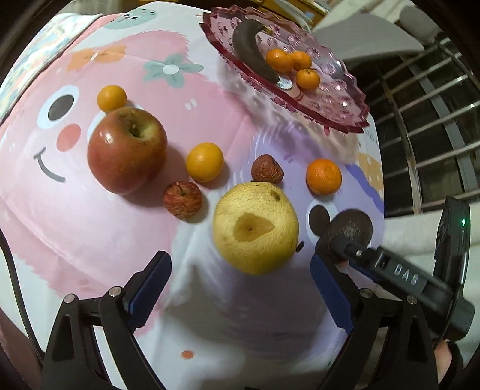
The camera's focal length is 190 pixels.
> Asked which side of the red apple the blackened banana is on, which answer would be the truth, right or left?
right
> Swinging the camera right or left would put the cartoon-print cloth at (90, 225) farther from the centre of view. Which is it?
right
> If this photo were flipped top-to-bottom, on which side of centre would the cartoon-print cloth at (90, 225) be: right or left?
left
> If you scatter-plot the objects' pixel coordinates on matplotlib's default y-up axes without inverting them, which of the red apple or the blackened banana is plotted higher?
the red apple
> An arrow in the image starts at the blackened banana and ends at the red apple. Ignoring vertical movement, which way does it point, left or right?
left
